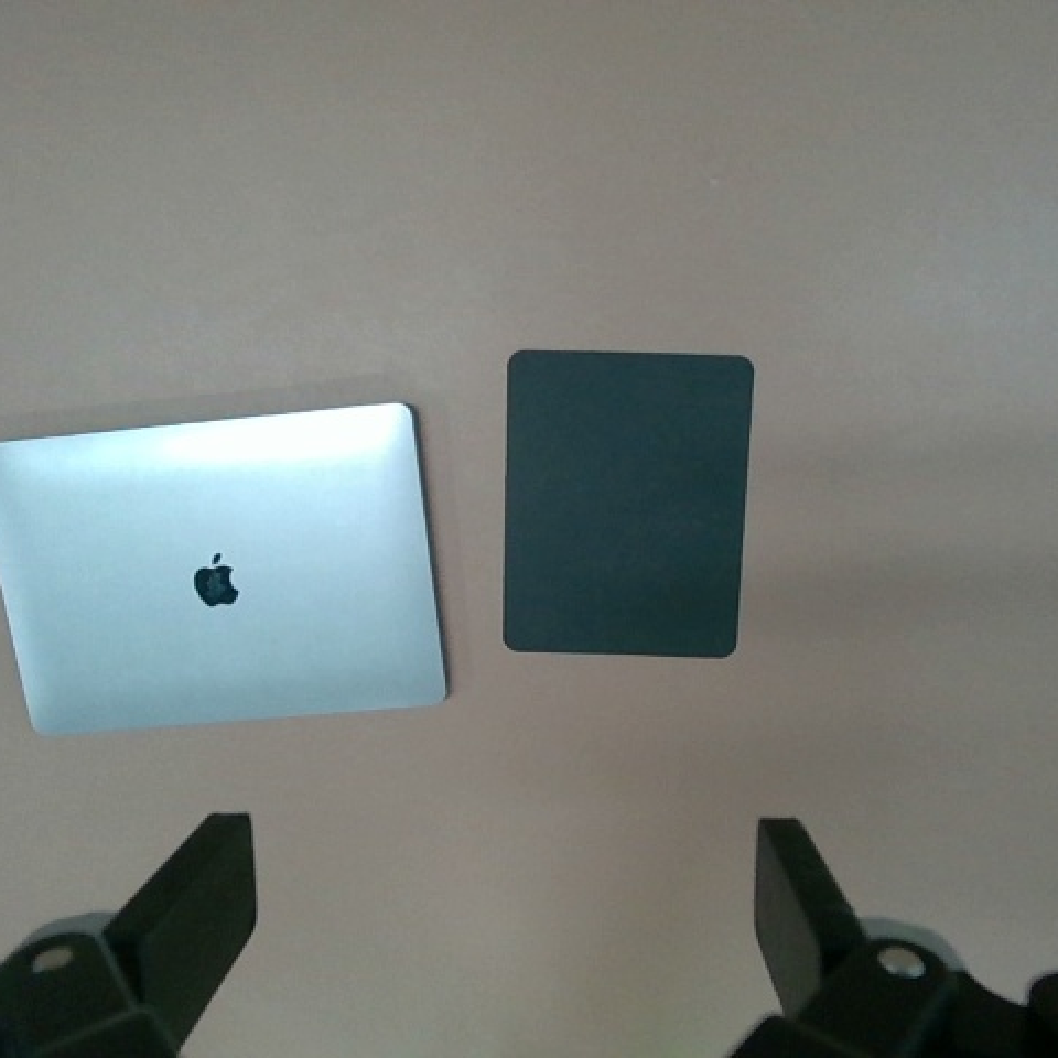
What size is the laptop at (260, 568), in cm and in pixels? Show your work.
Real span ≈ 30.7 cm
Edges: (3, 594), (428, 552)
Apparent span = √((428 - 3)² + (594 - 552)²) = 427 px
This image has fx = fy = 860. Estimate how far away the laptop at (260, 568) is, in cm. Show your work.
Depth = focal length × real span / apparent span = 860 × 30.7 / 427 = 61.8 cm
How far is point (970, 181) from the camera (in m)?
0.549
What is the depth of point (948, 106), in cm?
54.2
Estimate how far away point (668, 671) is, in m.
0.609
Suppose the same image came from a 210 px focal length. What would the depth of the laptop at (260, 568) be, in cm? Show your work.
Depth = focal length × real span / apparent span = 210 × 30.7 / 427 = 15.1 cm
